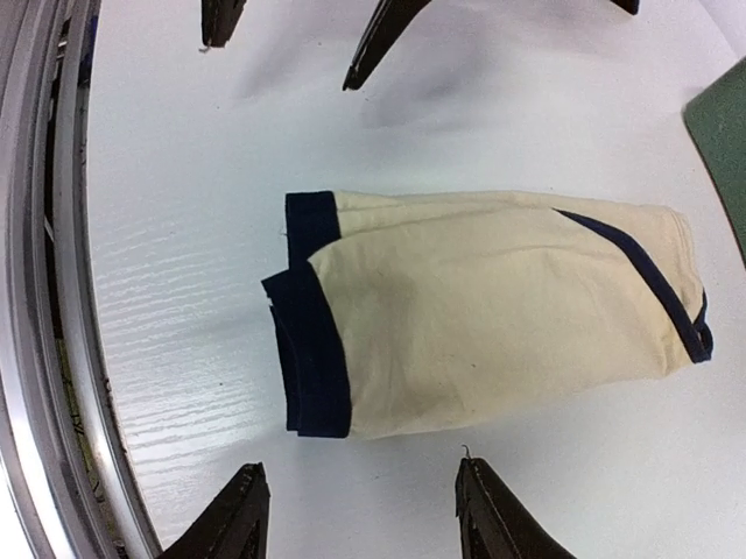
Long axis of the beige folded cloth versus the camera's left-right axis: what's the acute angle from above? about 5 deg
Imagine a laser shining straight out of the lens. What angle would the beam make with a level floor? about 72 deg
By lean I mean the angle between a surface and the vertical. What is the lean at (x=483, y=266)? about 86 deg
